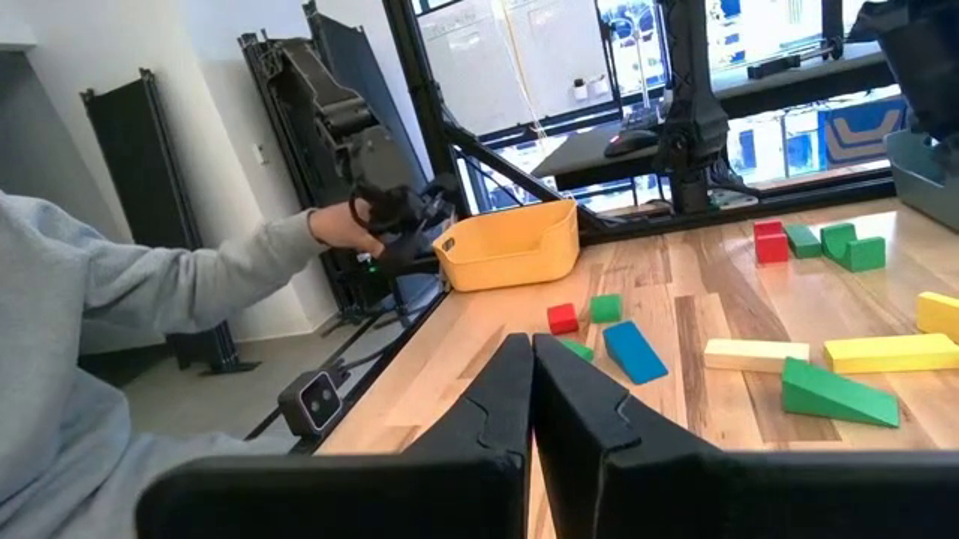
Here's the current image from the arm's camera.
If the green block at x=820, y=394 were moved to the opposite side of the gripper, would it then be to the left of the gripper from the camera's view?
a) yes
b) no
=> a
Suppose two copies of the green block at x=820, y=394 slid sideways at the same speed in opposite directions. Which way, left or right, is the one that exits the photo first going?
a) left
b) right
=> b
